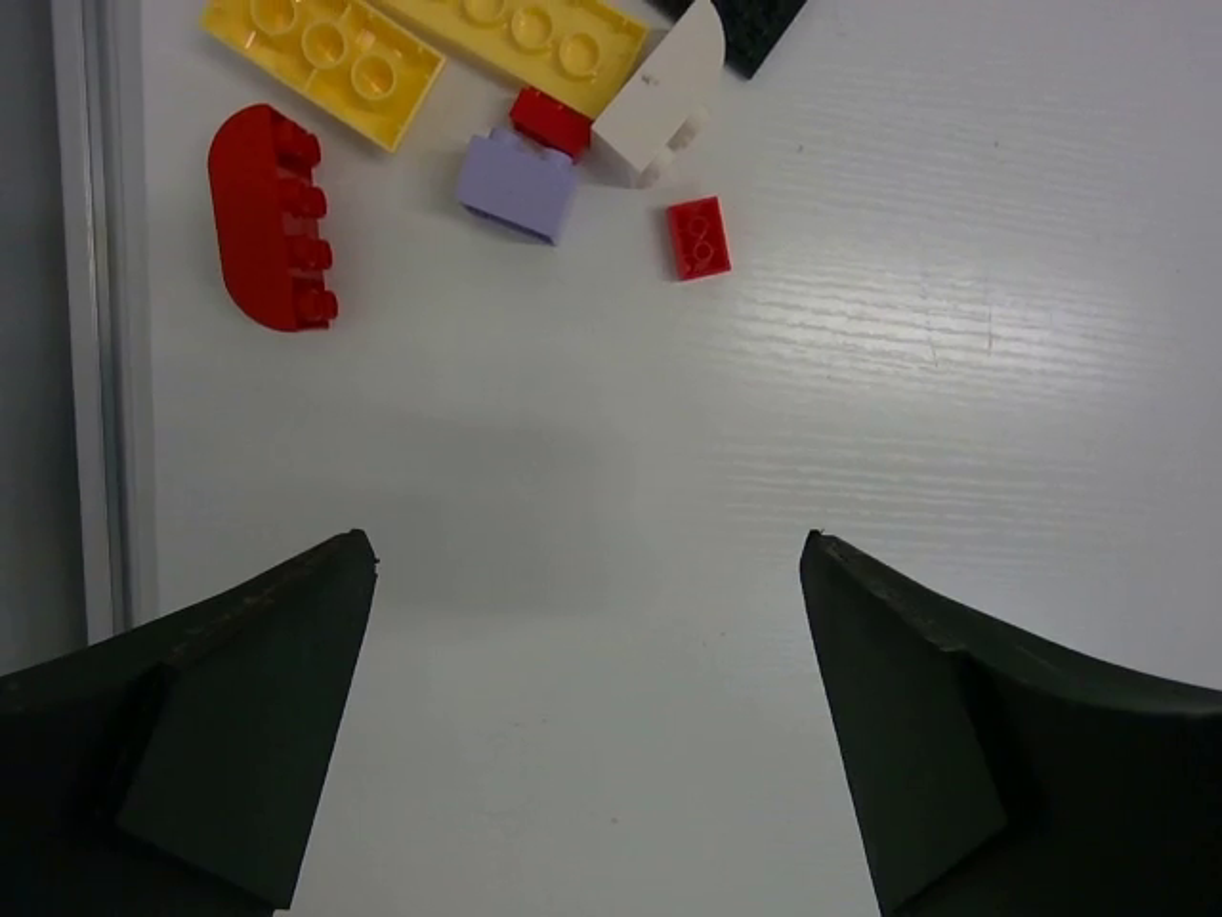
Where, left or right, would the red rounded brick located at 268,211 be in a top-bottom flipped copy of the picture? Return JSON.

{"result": "left"}

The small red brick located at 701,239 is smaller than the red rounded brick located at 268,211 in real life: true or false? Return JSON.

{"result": "true"}

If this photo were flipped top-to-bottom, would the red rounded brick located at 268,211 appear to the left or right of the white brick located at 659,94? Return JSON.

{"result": "left"}

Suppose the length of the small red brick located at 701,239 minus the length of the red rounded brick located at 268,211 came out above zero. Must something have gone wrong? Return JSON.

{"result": "yes"}

